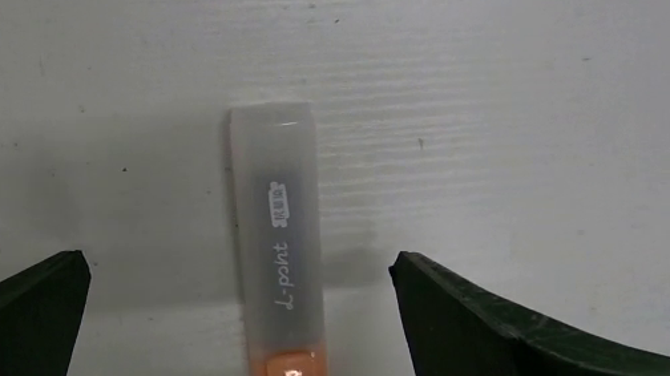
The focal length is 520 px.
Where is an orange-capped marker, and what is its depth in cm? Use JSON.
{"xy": [273, 137], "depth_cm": 14.6}
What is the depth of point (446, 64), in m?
0.148
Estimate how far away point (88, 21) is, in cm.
13.8
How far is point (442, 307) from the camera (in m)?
0.115
